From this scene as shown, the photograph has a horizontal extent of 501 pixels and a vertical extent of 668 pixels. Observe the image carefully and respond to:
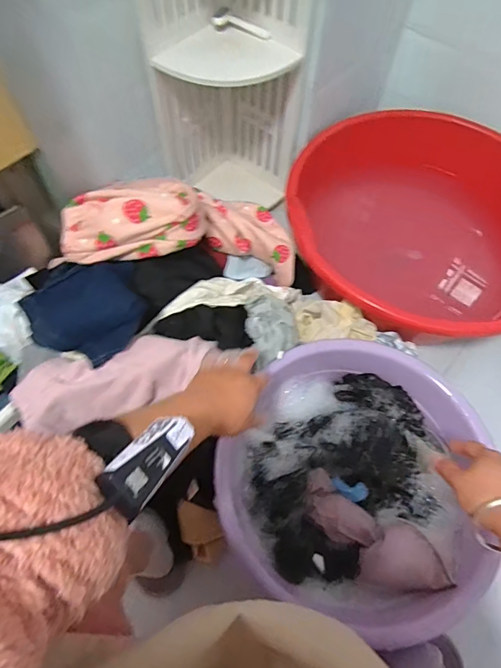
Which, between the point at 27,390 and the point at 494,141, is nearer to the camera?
the point at 27,390

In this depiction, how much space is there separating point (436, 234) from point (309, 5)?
0.50 meters

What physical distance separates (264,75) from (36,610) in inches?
35.37

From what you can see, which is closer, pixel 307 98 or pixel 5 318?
pixel 5 318

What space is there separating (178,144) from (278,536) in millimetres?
840

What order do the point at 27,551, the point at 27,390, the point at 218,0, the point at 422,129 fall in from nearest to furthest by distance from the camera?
the point at 27,551
the point at 27,390
the point at 218,0
the point at 422,129

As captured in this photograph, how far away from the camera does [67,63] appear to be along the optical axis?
2.162ft

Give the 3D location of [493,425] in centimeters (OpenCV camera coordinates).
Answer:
(52.4, 19.6, 85.1)

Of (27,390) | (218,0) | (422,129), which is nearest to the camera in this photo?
(27,390)

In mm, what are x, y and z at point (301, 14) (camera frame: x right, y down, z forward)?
(90, -558, 691)

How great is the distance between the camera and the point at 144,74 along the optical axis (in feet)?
2.42

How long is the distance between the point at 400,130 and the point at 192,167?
1.620 ft

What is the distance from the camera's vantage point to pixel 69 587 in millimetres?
217

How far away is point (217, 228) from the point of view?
0.73m

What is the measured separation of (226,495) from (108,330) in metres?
0.29

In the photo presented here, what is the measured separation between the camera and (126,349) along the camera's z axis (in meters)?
0.56

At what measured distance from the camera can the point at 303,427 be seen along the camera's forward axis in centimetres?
67.7

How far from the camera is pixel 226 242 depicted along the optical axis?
74.0 cm

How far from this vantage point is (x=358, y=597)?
0.56 meters

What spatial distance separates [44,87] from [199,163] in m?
0.41

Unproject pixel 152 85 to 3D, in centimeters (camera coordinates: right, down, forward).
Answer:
(-18.9, -48.1, 76.4)

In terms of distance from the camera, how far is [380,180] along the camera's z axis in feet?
2.84

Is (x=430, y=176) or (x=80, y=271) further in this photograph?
(x=430, y=176)
